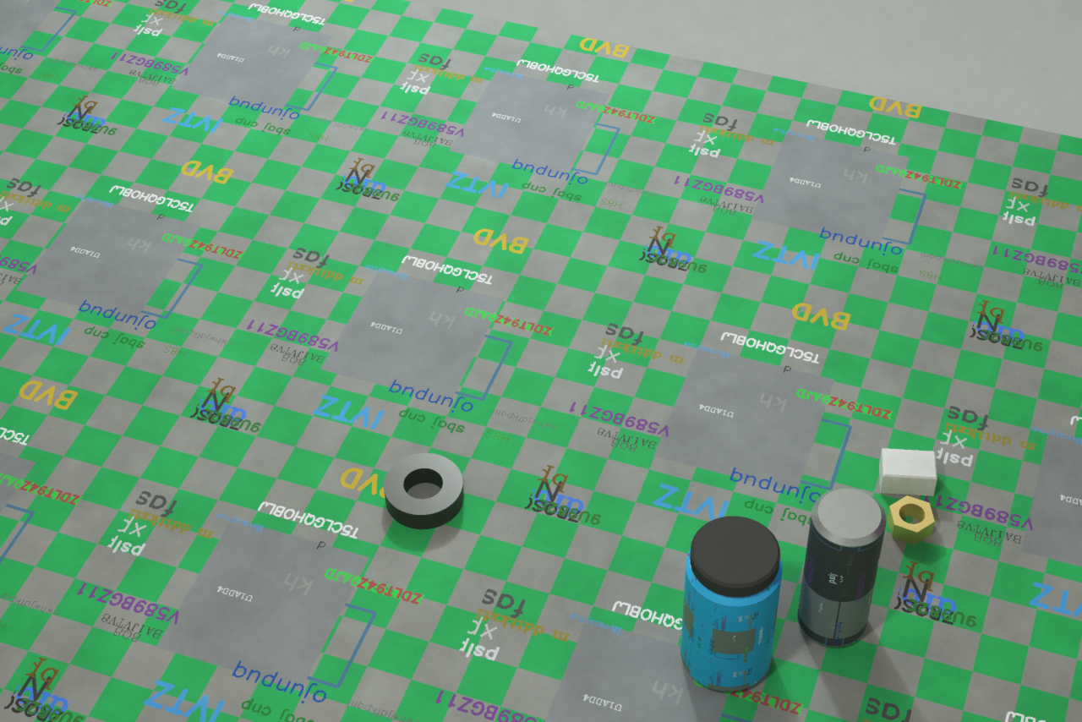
What's the distance to point (736, 590) from the camera position? Use feet. A rough figure will do.
=> 4 feet.
Could you work out the distance between the can located at (840, 566) and point (960, 175)? Use feet. A rough figure will do.
=> 2 feet.
Given the jar located at (730, 603) and point (960, 175), return the one farther from the camera.
=> Point (960, 175).
What's the range from the camera to the can located at (840, 566)? Use feet. A rough figure will do.
=> 4 feet.
